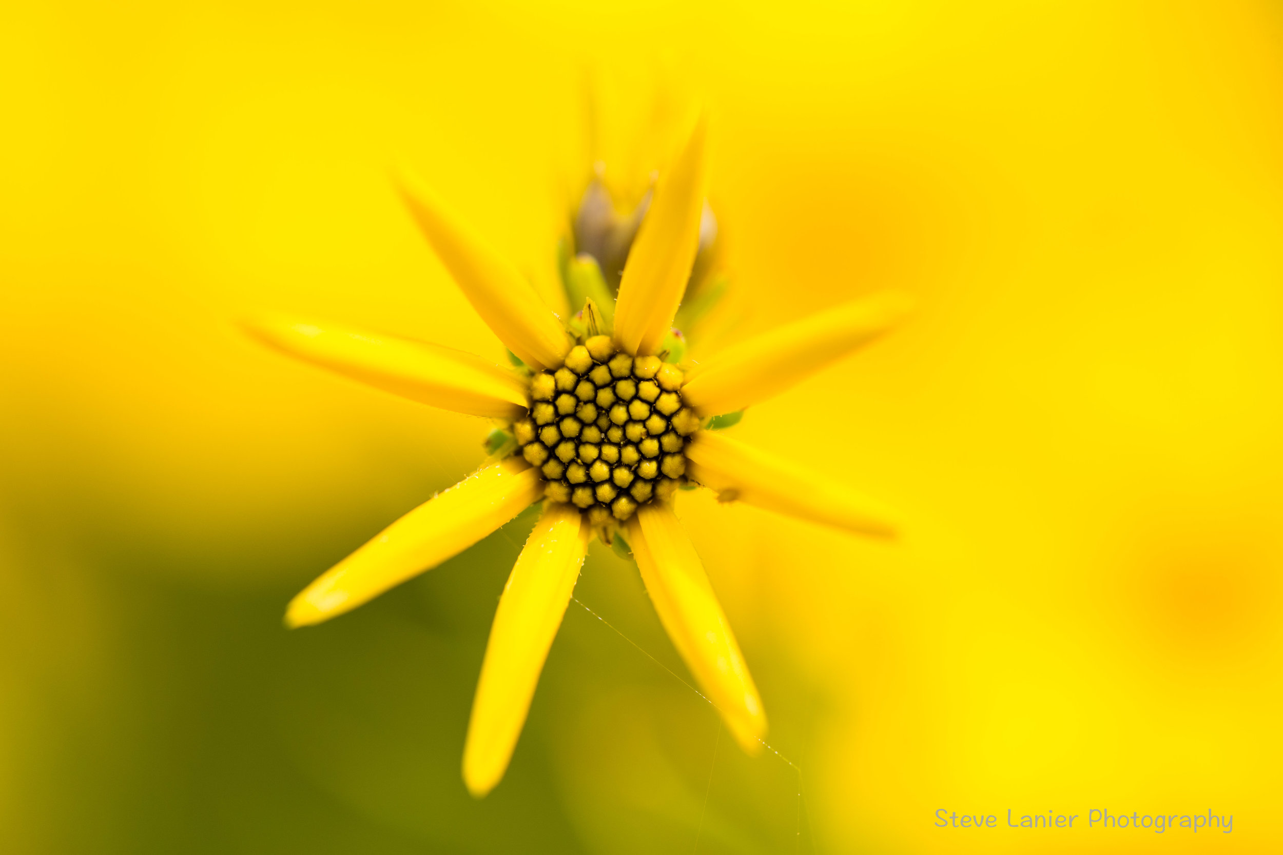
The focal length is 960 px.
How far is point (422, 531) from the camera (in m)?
0.060
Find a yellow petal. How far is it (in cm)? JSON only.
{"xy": [520, 642], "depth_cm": 6.0}
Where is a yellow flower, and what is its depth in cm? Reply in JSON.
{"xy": [590, 442], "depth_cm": 6.5}
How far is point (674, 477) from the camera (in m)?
0.065
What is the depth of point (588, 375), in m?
0.066
